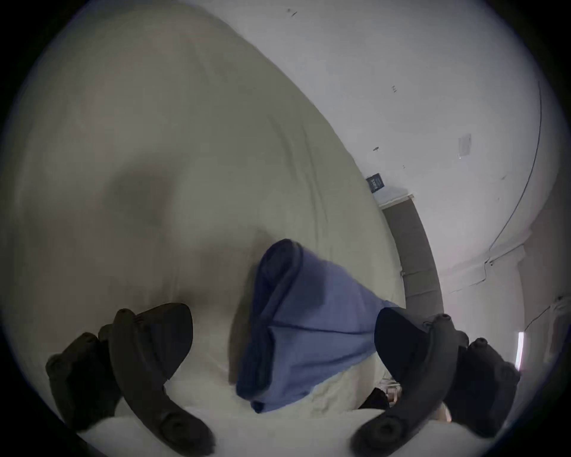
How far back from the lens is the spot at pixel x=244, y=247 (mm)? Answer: approximately 149mm
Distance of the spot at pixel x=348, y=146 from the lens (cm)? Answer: approximately 98.6cm
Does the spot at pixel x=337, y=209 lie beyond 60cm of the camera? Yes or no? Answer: no
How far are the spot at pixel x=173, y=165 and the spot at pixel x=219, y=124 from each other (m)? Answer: approximately 0.088m
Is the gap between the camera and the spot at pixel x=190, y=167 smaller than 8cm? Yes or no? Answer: no
